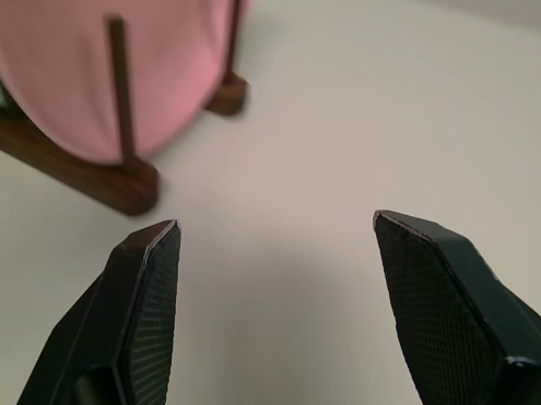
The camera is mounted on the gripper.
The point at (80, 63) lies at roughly 6.7 inches from the camera.
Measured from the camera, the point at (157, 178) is 8.4 inches away.
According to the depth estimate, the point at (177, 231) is 3.9 inches from the camera.
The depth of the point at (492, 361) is 2.4 inches.
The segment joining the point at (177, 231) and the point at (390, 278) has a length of 2.0 inches.
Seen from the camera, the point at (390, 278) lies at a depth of 3.9 inches.
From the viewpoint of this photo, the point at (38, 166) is 8.5 inches away.
